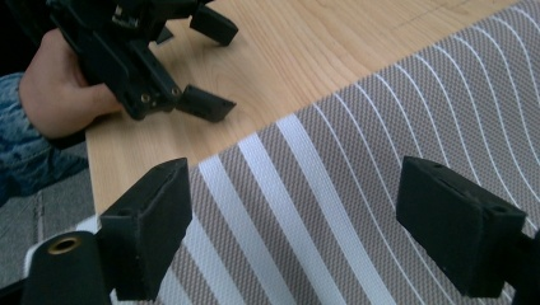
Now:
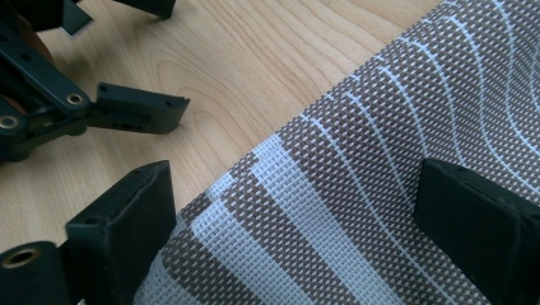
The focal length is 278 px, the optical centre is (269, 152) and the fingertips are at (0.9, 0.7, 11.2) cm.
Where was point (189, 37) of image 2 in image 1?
[241, 61]
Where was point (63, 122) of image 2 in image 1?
[167, 102]
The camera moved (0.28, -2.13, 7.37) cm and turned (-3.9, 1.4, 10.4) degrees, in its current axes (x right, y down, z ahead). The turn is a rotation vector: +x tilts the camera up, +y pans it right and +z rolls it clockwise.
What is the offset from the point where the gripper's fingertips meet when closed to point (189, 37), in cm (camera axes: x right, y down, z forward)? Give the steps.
In image 1: (241, 61)
Lens distortion: small
With the camera's turn undone = (241, 61) rotated by (3.9, -1.4, -10.4) degrees = (215, 47)
Disparity in x = 215 - 189 = 26 px
Pixels from centre = 215 - 269 = -54 px
Depth = (focal length * move right - pixels from centre * move ahead) / disparity = (278 * 0.28 - (-54) * 7.37) / 26 = (77.84 - (-397.98)) / 26 = 475.82 / 26 = 18.3 cm
Right of the camera = (x - centre x) * depth / focal length = (189 - 269) * 18.3 / 278 = -5.3 cm
Down from the camera = (y - centre y) * depth / focal length = (37 - 152) * 18.3 / 278 = -7.6 cm
Offset = (right, down, depth) - fingertips = (-5.3, -7.6, 18.3) - (0.9, 0.7, 11.2) = (-6.2, -8.3, 7.1) cm
Would closing now pinch that exact spot? no
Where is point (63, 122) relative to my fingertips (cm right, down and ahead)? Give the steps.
In image 1: (167, 102)
Lens distortion: small
With the camera's turn undone = (167, 102) rotated by (3.9, -1.4, -10.4) degrees = (149, 102)
Disparity in x = 149 - 63 = 86 px
Pixels from centre = 149 - 269 = -120 px
Depth = (focal length * move right - pixels from centre * move ahead) / disparity = (278 * 0.28 - (-120) * 7.37) / 86 = (77.84 - (-884.4)) / 86 = 962.24 / 86 = 11.2 cm
Right of the camera = (x - centre x) * depth / focal length = (63 - 269) * 11.2 / 278 = -8.3 cm
Down from the camera = (y - centre y) * depth / focal length = (122 - 152) * 11.2 / 278 = -1.2 cm
Offset = (right, down, depth) - fingertips = (-8.3, -1.2, 11.2) - (0.9, 0.7, 11.2) = (-9.2, -1.9, 0.0) cm
Would closing now pinch that exact spot? no
